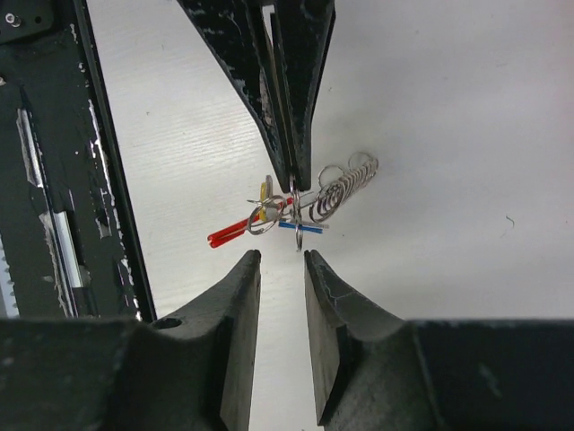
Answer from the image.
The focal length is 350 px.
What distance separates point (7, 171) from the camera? 31.3 cm
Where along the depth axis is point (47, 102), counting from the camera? 30.9 cm
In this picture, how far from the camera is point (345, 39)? 28.2 cm
